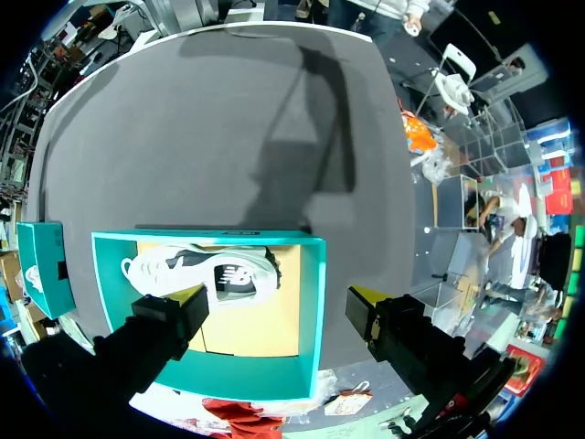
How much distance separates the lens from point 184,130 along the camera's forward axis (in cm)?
34.6

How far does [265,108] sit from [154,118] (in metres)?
0.271

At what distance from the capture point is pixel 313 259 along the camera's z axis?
0.268 metres

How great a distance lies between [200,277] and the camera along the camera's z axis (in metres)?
0.253

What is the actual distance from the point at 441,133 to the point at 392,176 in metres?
1.674

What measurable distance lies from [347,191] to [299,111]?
20.0 cm

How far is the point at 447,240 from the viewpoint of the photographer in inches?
50.65

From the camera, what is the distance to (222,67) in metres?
0.353

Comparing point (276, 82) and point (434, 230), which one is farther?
point (434, 230)

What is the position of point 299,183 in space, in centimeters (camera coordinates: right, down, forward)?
(2.6, -6.8, 36.9)

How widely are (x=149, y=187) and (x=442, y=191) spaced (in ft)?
6.227

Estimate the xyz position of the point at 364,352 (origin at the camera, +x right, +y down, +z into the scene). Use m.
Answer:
(0.202, 0.345, 0.381)

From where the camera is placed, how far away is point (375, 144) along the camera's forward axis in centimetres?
38.5

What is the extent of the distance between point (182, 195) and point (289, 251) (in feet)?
0.787

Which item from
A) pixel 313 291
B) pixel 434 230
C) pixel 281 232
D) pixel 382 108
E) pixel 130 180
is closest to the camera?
pixel 313 291

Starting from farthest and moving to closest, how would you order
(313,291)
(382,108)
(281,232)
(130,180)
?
1. (382,108)
2. (130,180)
3. (281,232)
4. (313,291)

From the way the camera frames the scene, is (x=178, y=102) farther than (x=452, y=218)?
No

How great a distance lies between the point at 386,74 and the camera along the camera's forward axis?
1.295ft

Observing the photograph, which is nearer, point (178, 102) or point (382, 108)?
point (178, 102)

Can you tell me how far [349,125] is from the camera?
14.95 inches

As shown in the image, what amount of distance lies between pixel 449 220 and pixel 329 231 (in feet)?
5.391

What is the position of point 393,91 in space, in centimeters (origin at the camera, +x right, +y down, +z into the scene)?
(30.4, -36.1, 39.5)

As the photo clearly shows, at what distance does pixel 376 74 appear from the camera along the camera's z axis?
0.391 m
